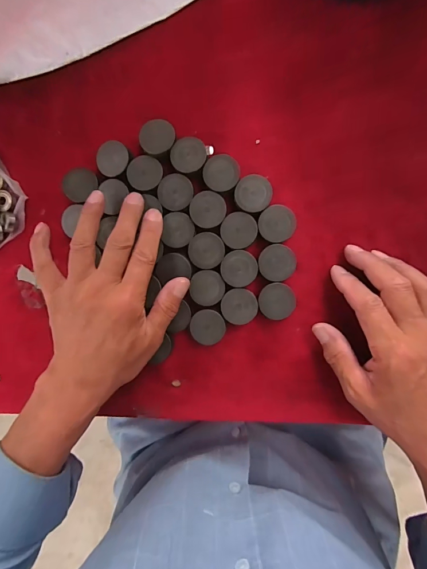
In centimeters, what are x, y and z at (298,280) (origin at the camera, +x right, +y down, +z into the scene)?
(7.8, -0.3, 30.1)

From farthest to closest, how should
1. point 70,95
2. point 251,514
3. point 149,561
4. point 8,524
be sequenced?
point 70,95, point 251,514, point 8,524, point 149,561

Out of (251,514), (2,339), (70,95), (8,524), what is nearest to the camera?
(8,524)

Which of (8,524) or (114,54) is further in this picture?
(114,54)

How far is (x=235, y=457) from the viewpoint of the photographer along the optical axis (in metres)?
0.341

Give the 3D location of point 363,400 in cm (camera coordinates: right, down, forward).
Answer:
(11.8, 9.2, 26.0)

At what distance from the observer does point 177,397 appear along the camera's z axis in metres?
0.321

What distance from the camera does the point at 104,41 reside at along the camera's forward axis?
30.5 centimetres

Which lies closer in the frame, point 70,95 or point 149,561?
point 149,561

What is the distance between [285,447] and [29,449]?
0.907 feet

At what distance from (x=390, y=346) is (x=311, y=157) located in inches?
6.80

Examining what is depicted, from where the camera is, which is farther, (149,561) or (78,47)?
(78,47)

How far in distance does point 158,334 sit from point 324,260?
162 millimetres

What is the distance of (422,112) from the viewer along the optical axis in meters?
0.285

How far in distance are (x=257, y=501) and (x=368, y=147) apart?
0.332 metres

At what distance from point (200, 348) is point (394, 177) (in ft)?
0.752

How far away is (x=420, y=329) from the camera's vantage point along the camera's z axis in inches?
9.72

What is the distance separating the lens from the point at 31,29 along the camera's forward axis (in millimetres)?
302

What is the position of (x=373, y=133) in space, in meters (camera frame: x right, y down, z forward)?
(0.140, -0.131, 0.289)

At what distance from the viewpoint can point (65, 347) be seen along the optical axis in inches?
10.48

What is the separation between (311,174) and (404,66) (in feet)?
0.384

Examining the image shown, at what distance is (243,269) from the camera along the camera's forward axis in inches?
11.44

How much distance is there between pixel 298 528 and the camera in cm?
26.7
